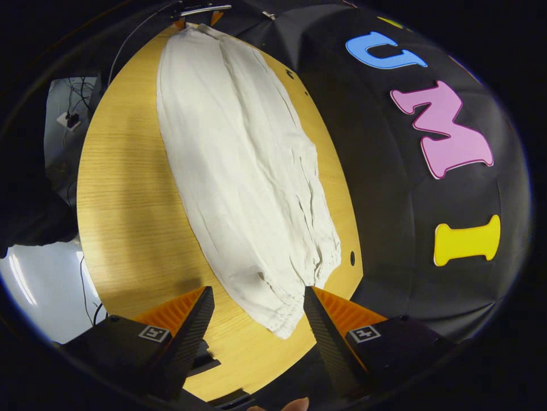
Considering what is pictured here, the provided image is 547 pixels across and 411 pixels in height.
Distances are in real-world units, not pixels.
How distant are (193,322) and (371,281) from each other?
0.904 meters

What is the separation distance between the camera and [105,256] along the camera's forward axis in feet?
0.313

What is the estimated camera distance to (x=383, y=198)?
0.667 m

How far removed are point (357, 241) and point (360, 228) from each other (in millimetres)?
82

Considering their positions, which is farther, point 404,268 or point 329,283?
point 404,268

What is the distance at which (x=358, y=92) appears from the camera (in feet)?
1.945

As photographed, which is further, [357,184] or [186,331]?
[357,184]

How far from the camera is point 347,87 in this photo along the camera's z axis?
617 millimetres

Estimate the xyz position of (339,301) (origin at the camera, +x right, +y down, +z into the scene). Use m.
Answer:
(0.050, 0.078, 0.109)

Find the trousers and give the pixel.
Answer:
(243,171)

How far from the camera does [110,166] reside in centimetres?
11.2

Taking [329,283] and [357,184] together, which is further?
[357,184]

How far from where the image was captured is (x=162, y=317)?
0.246 ft

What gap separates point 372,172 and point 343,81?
0.501 meters

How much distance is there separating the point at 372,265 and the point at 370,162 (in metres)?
0.527

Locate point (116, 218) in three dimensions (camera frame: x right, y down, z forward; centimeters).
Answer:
(-13.2, 1.2, 11.2)

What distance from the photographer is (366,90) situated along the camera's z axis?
1.845 ft

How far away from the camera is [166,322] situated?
7.1cm

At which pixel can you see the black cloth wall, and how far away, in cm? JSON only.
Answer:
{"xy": [402, 171], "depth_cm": 58.4}
